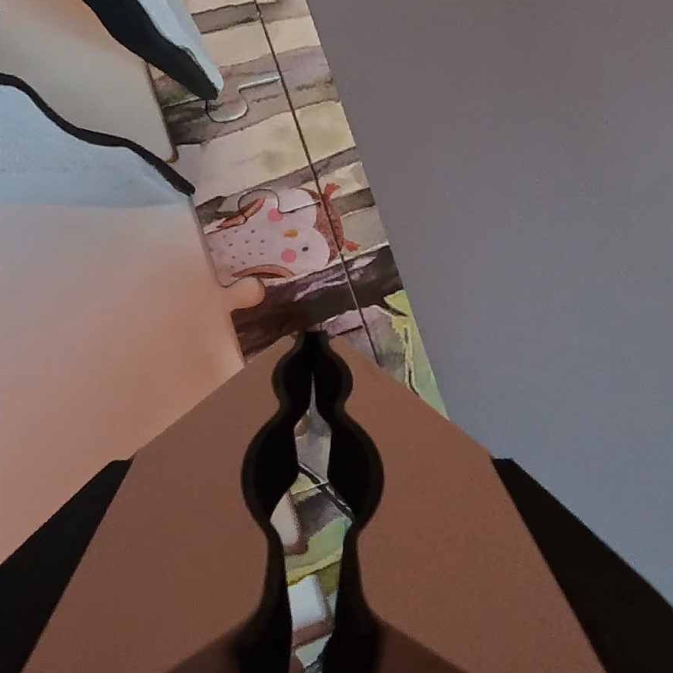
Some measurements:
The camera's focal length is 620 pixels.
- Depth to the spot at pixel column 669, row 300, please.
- approx. 6.9 inches
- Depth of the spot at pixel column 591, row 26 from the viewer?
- approx. 7.4 inches
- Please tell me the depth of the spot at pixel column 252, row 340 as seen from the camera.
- approx. 6.1 inches
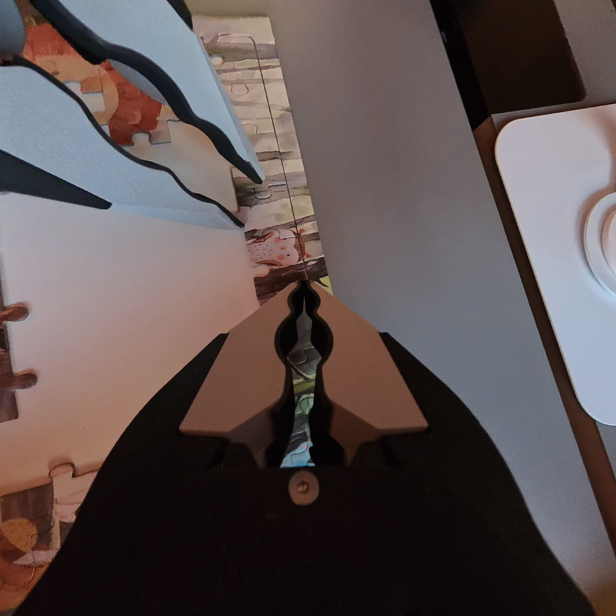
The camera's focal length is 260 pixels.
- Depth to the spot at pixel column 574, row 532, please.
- approx. 6.5 inches
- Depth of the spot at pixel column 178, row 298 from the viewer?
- approx. 5.7 inches
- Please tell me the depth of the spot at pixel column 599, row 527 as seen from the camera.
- approx. 6.6 inches
